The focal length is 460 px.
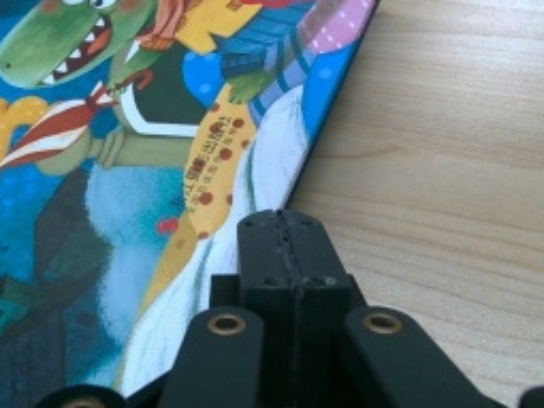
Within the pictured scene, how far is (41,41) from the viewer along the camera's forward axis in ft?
0.524

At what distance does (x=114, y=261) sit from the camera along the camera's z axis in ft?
0.321

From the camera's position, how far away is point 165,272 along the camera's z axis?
9.6 centimetres

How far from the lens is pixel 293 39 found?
136 mm

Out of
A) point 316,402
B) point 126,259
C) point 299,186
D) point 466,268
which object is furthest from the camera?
point 299,186

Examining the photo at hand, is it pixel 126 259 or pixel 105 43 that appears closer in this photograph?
pixel 126 259

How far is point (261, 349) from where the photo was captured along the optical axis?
62mm

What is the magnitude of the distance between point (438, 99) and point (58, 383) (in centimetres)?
14.1

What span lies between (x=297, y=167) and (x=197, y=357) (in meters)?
0.060

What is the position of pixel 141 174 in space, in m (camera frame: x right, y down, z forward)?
(-0.033, -0.007, 0.114)

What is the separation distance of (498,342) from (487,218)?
0.116 feet

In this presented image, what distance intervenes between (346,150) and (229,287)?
0.086 metres

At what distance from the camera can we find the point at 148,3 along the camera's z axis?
0.163 meters

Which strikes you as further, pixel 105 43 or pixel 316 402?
pixel 105 43

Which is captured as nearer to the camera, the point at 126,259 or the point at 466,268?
the point at 126,259

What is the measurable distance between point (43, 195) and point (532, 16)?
0.174 meters

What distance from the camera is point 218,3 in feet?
0.505

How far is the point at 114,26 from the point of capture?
0.526 ft

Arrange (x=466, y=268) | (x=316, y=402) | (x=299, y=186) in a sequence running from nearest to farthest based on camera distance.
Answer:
(x=316, y=402)
(x=466, y=268)
(x=299, y=186)

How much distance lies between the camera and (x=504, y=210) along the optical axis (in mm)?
138

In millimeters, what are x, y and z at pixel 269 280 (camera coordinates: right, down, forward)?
(0, 13, 76)

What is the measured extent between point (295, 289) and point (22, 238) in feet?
0.246

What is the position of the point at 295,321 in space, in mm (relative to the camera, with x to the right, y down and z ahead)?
(4, 19, 75)
